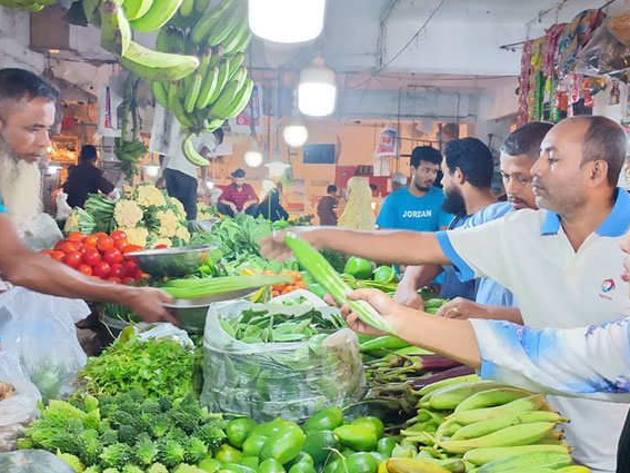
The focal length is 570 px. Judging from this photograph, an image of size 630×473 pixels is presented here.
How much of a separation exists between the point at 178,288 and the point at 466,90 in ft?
42.2

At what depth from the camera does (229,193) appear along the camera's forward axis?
38.7 ft

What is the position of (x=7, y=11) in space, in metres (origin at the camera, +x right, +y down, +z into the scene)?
(-3.27, -2.38, 6.11)

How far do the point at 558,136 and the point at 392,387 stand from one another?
115 centimetres

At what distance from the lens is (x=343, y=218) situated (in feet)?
30.3

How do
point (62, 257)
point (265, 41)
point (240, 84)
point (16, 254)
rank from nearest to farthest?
point (16, 254), point (62, 257), point (240, 84), point (265, 41)

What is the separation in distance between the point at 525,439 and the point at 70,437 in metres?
1.28

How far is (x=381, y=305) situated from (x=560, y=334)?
0.53 metres

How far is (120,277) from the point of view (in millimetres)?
3214

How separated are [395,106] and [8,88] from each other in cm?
1313

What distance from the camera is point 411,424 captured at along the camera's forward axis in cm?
196

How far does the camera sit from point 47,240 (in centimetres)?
349

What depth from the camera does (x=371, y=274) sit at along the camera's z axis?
14.9 feet

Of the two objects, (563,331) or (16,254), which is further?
(16,254)

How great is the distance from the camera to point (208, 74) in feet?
13.1

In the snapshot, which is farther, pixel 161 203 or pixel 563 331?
pixel 161 203

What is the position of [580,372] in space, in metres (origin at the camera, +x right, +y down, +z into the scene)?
(0.76, 0.39, 1.62)

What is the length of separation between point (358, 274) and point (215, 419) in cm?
264

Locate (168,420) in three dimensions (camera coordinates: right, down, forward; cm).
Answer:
(-44, 56, 174)

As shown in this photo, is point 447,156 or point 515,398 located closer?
point 515,398

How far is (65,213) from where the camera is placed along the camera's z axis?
17.1ft

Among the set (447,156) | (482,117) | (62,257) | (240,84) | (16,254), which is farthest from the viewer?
(482,117)

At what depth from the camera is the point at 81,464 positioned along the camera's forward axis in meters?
1.58
